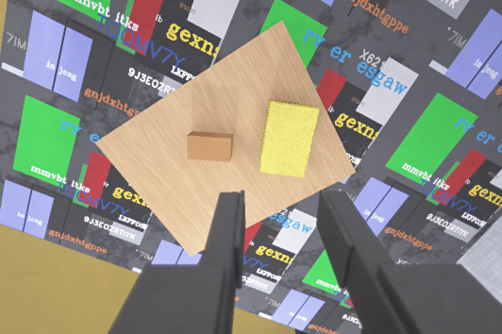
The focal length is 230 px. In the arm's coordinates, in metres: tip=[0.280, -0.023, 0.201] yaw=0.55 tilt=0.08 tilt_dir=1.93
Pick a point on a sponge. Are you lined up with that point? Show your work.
Sponge: at (288, 138)
Where the gripper would land: (259, 113)
Error right in the picture ≈ 0.041 m
Error up in the picture ≈ -0.032 m
Picture right, in the arm's axes = (cos(yaw), sin(yaw)) = (cos(0.55), sin(0.55)) = (0.853, 0.523)
Picture up, in the arm's axes = (-sin(yaw), cos(yaw)) = (-0.523, 0.853)
Move = error right × picture right + error up × picture up = 0.041 × (0.853, 0.523) + (-0.032) × (-0.523, 0.853) = (0.052, -0.006) m
Goal = tip + move = (0.280, -0.023) + (0.052, -0.006) = (0.332, -0.029) m
Length of the move = √(0.052² + (-0.006)²) = 0.052 m
Lined up (within 0.02 m)? 0.052 ≥ 0.02, so no
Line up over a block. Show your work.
Block: at (209, 146)
Where the gripper would land: (259, 113)
Error right in the picture ≈ -0.079 m
Error up in the picture ≈ -0.047 m
Picture right, in the arm's axes = (cos(yaw), sin(yaw)) = (cos(0.55), sin(0.55)) = (0.853, 0.523)
Picture up, in the arm's axes = (-sin(yaw), cos(yaw)) = (-0.523, 0.853)
Move = error right × picture right + error up × picture up = -0.079 × (0.853, 0.523) + (-0.047) × (-0.523, 0.853) = (-0.043, -0.081) m
Goal = tip + move = (0.280, -0.023) + (-0.043, -0.081) = (0.237, -0.104) m
Length of the move = √((-0.043)² + (-0.081)²) = 0.092 m
Lined up to begin with (within 0.02 m)? 0.092 ≥ 0.02, so no
